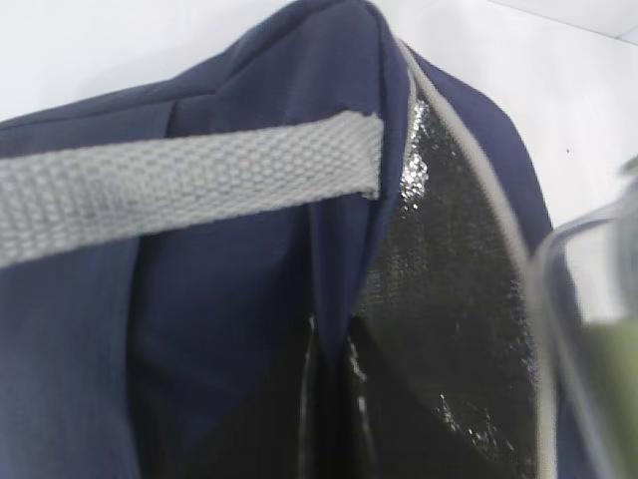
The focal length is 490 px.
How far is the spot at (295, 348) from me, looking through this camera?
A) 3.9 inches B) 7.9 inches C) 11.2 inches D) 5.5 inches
A
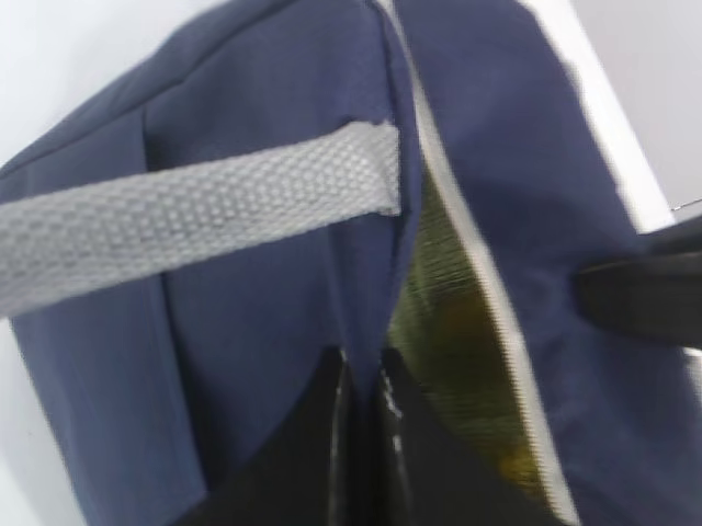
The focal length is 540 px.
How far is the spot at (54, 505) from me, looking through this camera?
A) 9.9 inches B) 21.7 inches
A
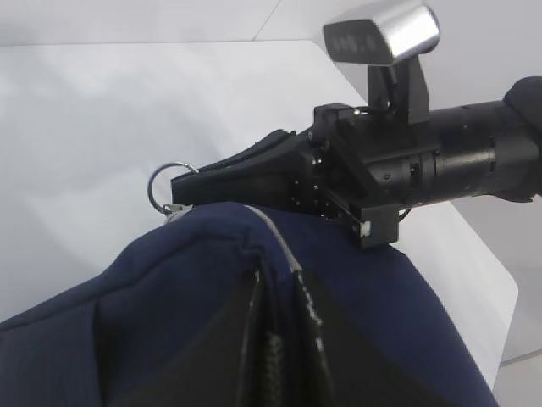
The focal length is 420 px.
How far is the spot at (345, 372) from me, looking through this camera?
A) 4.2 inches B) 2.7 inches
B
